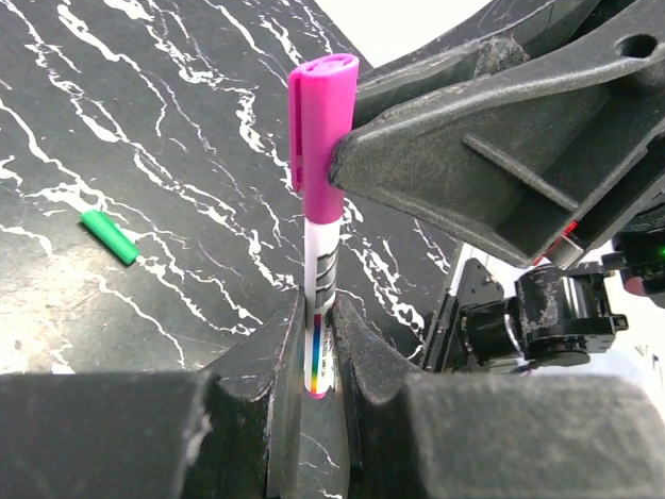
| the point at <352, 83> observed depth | 8.9 cm |
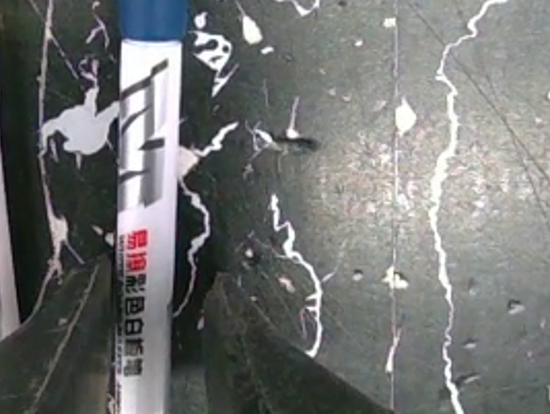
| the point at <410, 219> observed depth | 15.1 cm |
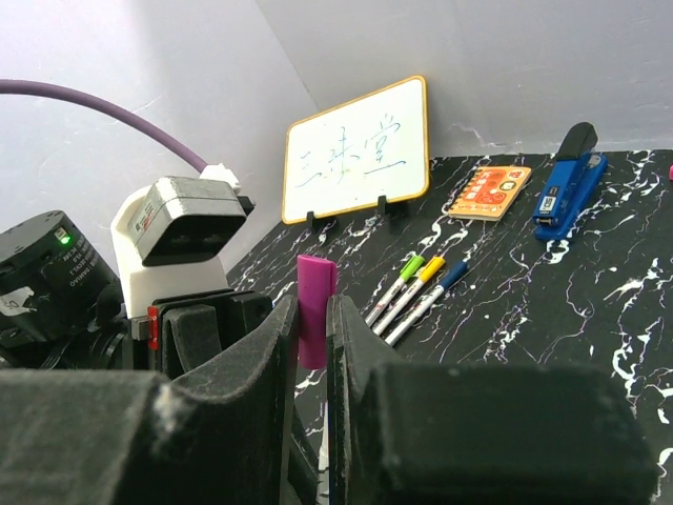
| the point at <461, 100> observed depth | 65.4 cm |
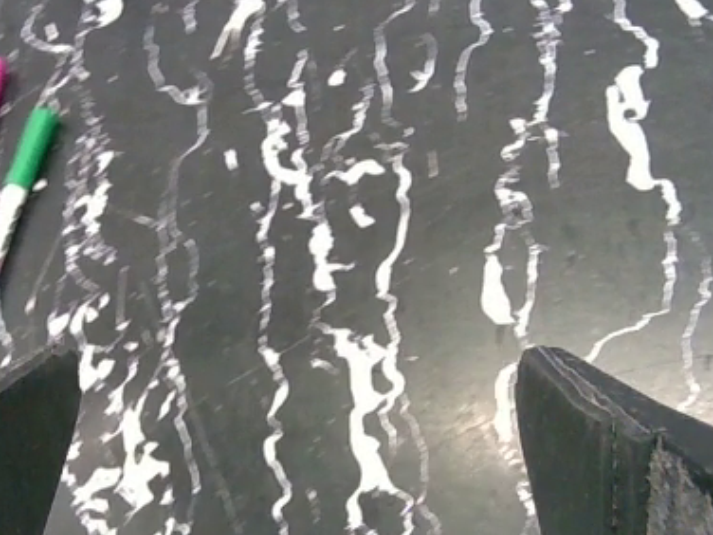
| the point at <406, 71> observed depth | 32.3 cm |
